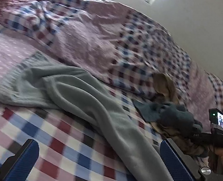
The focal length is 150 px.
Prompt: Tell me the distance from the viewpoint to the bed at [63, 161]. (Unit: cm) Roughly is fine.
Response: 18 centimetres

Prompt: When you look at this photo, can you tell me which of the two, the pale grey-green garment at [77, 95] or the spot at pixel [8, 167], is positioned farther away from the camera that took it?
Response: the pale grey-green garment at [77, 95]

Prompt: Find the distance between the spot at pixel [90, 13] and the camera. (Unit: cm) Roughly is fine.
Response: 64 centimetres

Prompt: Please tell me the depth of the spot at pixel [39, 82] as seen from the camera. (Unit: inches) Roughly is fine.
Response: 11 inches

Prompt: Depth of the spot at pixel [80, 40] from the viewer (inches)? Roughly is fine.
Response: 19 inches

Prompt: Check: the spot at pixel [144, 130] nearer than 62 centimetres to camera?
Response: yes

